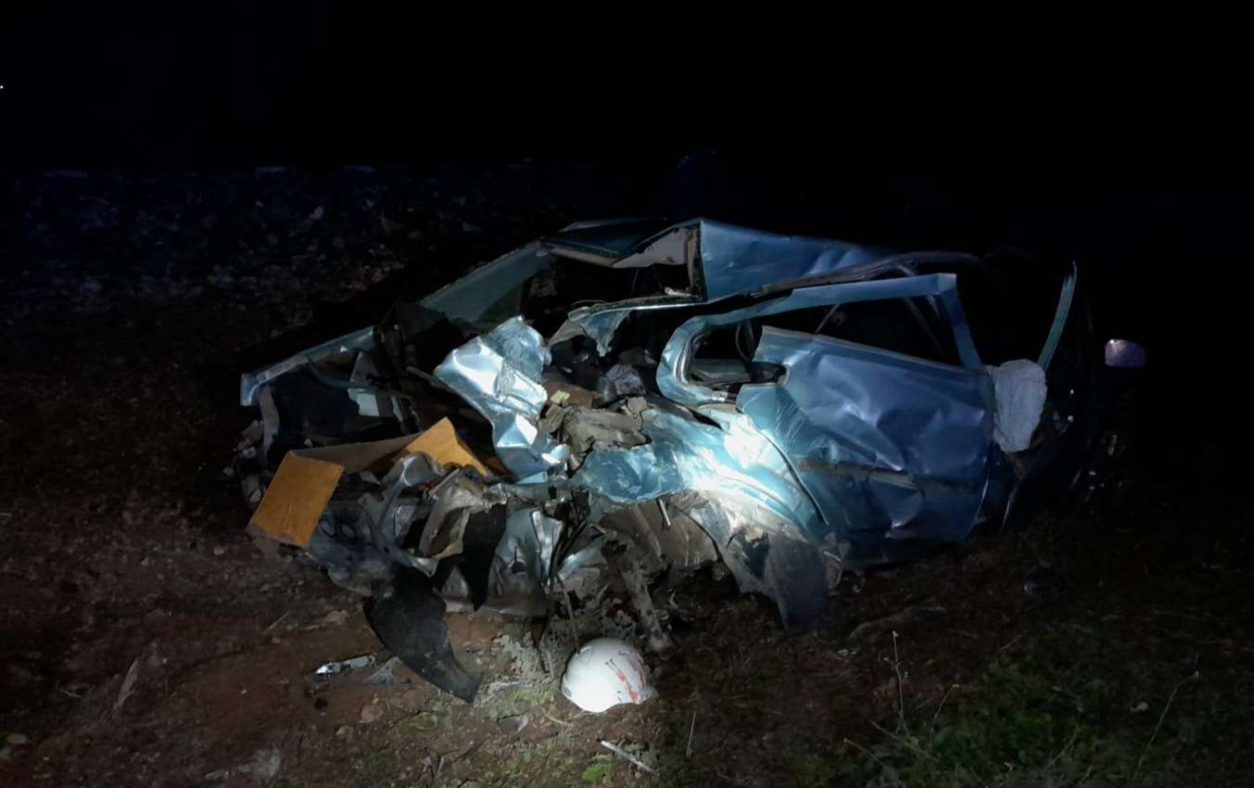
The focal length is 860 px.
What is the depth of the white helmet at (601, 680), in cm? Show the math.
Edge pixels: (560, 687), (653, 687)
Physical size ~ 30.4 cm
Apparent size = 653 - 560 = 93 px
Depth = focal length * physical size / apparent size = 860 * 30.4 / 93 = 281.1 cm
